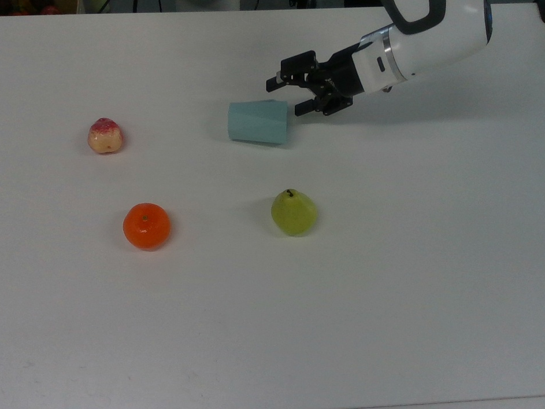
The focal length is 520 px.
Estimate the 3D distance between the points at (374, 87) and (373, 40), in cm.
7.3
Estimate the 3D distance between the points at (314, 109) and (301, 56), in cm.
12.8
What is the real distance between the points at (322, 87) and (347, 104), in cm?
7.9
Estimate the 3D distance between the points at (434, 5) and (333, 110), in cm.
26.8
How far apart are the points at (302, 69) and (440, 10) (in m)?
0.217
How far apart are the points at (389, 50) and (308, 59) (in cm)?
12.4
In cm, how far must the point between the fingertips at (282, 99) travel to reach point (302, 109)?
4.6
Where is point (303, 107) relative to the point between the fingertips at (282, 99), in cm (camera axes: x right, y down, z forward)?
4.0, 1.2, 2.1
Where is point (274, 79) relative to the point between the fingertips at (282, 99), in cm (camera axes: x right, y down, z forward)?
-1.7, -2.3, -5.2
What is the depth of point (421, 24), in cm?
71.6
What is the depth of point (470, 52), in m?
0.730
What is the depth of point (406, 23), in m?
0.719
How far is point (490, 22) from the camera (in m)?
0.703
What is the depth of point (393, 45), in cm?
75.2
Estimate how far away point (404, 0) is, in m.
0.704
